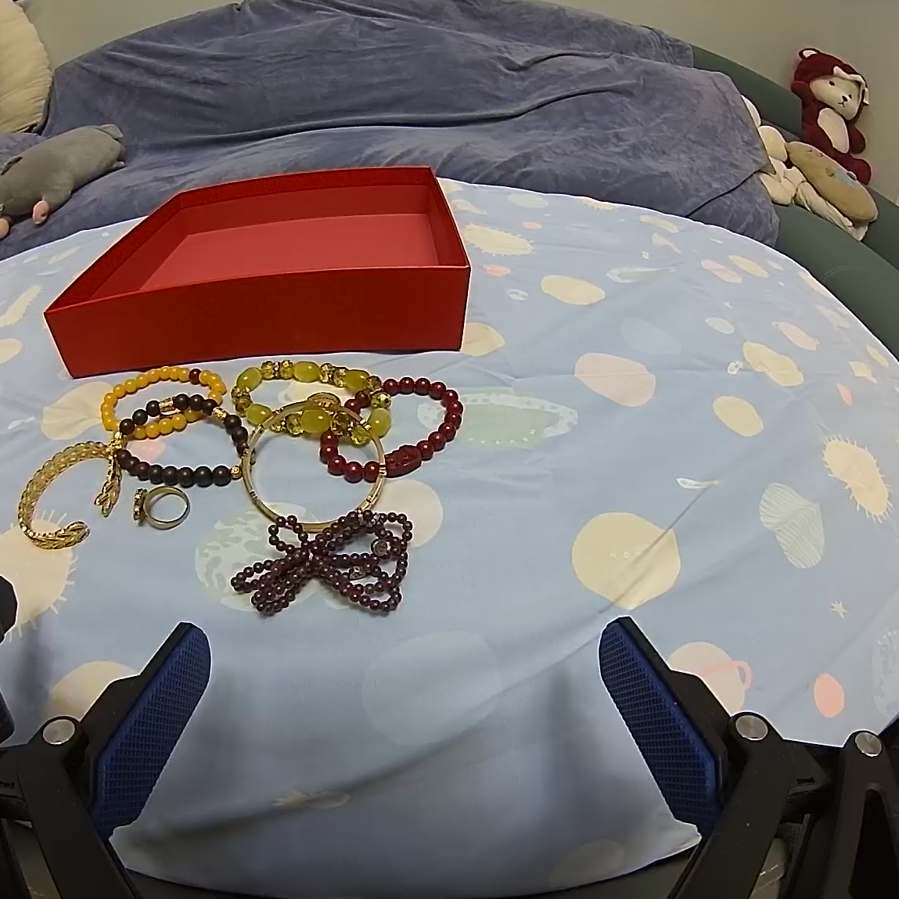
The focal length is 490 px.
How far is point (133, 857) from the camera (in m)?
0.10
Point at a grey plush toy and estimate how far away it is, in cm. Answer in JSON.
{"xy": [70, 167], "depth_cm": 76.3}
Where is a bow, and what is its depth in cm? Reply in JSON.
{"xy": [357, 576], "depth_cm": 16.6}
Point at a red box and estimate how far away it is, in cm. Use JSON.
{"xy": [261, 261], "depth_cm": 33.7}
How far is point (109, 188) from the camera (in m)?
0.80
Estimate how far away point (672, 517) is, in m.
0.18
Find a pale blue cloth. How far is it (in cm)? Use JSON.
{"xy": [809, 622], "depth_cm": 14.6}
